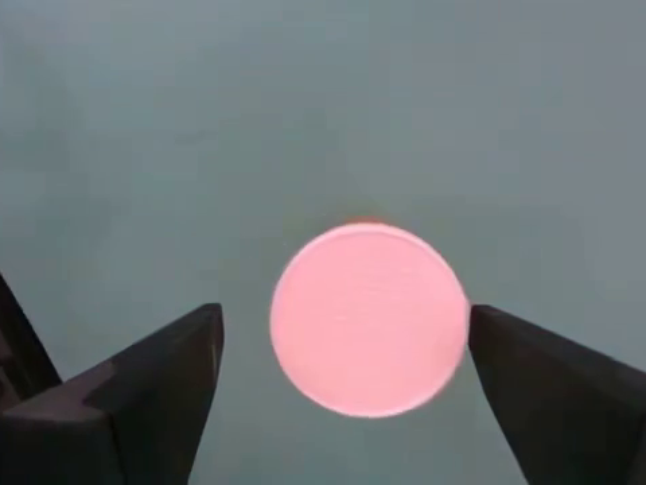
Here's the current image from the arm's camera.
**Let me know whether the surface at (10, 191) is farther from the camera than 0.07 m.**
yes

